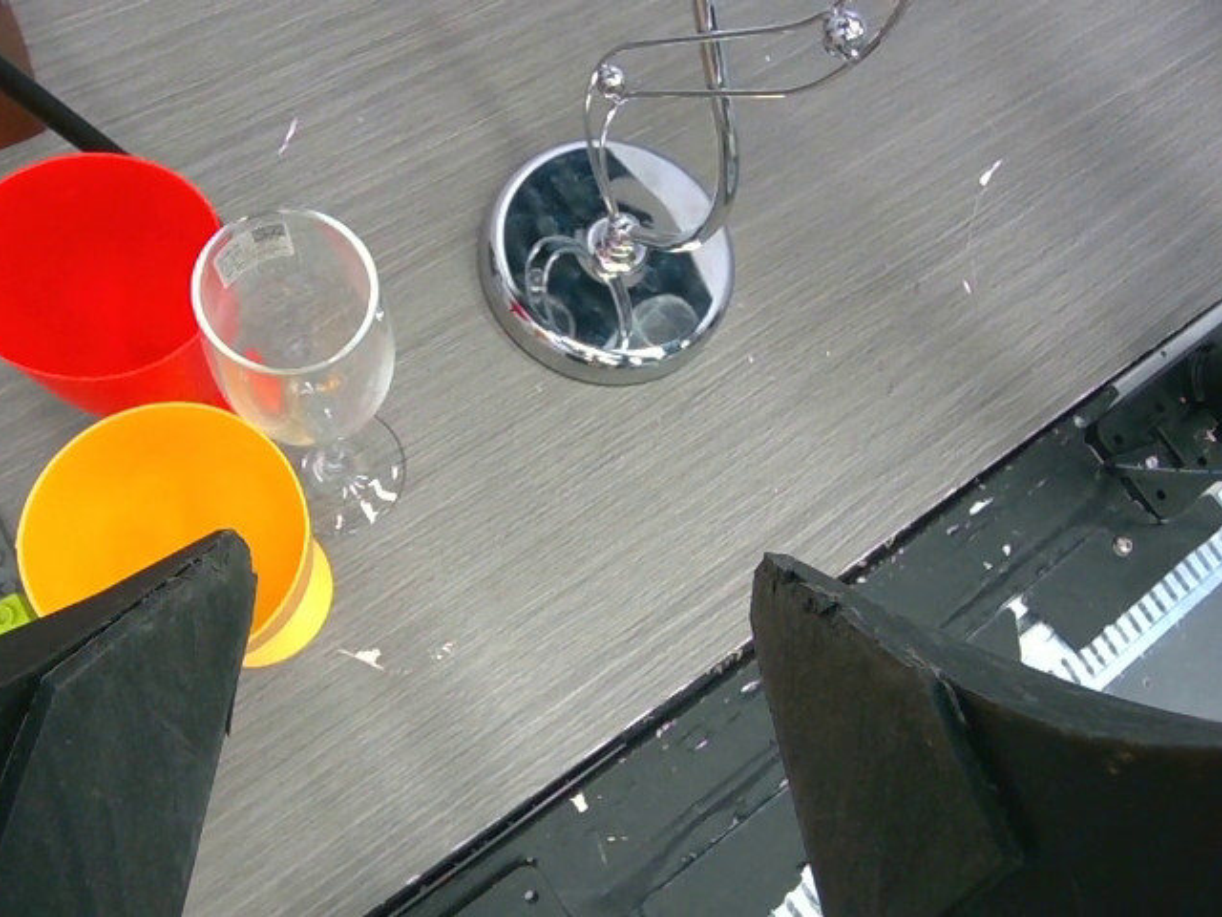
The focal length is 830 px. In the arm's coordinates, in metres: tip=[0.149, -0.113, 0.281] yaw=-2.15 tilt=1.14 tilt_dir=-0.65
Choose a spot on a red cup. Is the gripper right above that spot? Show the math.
Red cup: at (73, 247)
Spot straight below the gripper: (429, 638)
Error right in the picture ≈ -0.140 m
Error up in the picture ≈ 0.133 m
Picture right, in the arm's axes = (cos(yaw), sin(yaw)) = (cos(-2.15), sin(-2.15)) = (-0.547, -0.837)
Picture up, in the arm's axes = (-sin(yaw), cos(yaw)) = (0.837, -0.547)
Move = error right × picture right + error up × picture up = -0.140 × (-0.547, -0.837) + 0.133 × (0.837, -0.547) = (0.188, 0.044) m
New position = tip + move = (0.149, -0.113) + (0.188, 0.044) = (0.337, -0.069) m
Length of the move = √(0.188² + 0.044²) = 0.193 m
Lined up (within 0.02 m)? 0.193 ≥ 0.02, so no
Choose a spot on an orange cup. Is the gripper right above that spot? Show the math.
Orange cup: at (168, 472)
Spot straight below the gripper: (429, 638)
Error right in the picture ≈ -0.097 m
Error up in the picture ≈ 0.049 m
Picture right, in the arm's axes = (cos(yaw), sin(yaw)) = (cos(-2.15), sin(-2.15)) = (-0.547, -0.837)
Picture up, in the arm's axes = (-sin(yaw), cos(yaw)) = (0.837, -0.547)
Move = error right × picture right + error up × picture up = -0.097 × (-0.547, -0.837) + 0.049 × (0.837, -0.547) = (0.094, 0.054) m
New position = tip + move = (0.149, -0.113) + (0.094, 0.054) = (0.243, -0.059) m
Length of the move = √(0.094² + 0.054²) = 0.108 m
Lined up (within 0.02 m)? 0.108 ≥ 0.02, so no
